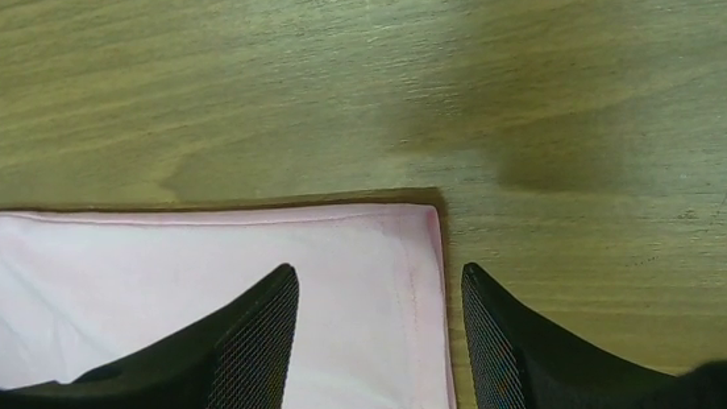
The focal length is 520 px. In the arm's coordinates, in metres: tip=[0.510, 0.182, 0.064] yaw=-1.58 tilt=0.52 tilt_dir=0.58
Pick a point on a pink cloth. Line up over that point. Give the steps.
Pink cloth: pixel (75, 290)
Spot straight below the gripper: (416, 213)
Offset right in the image ≈ -0.183 m
Offset up in the image ≈ -0.069 m
Image right, in the arm's axes = (cos(yaw), sin(yaw)) = (cos(-1.58), sin(-1.58)) = (-0.009, -1.000)
Image up, in the arm's axes = (-sin(yaw), cos(yaw)) = (1.000, -0.009)
Move = offset right × image right + offset up × image up = -0.183 × (-0.009, -1.000) + (-0.069) × (1.000, -0.009) = (-0.067, 0.184) m
New position = tip + move = (0.510, 0.182) + (-0.067, 0.184) = (0.443, 0.366) m
Length of the move = √((-0.067)² + 0.184²) = 0.196 m
Lined up before the move (within 0.02 m)? 0.196 ≥ 0.02, so no
